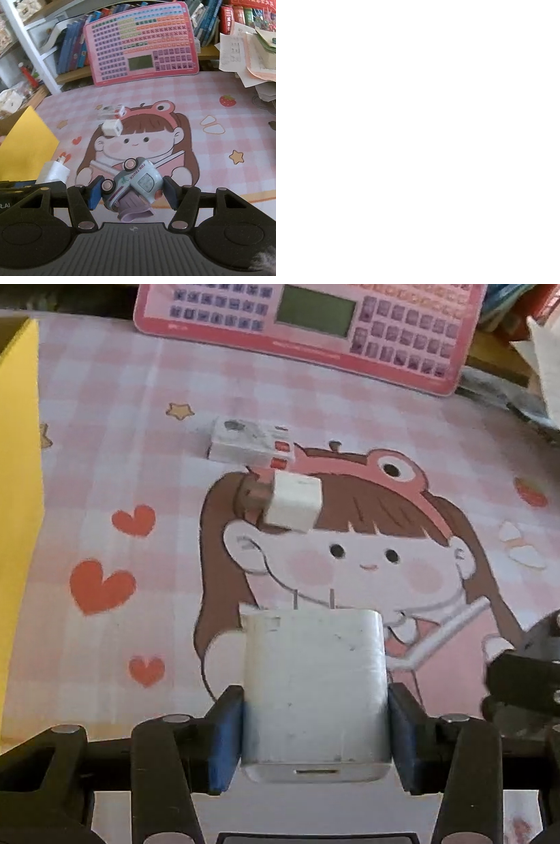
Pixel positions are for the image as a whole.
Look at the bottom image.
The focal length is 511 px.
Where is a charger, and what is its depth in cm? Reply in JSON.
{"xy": [316, 688], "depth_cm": 14.0}
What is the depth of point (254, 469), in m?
0.330
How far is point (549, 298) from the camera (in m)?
0.500
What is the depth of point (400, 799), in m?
0.224
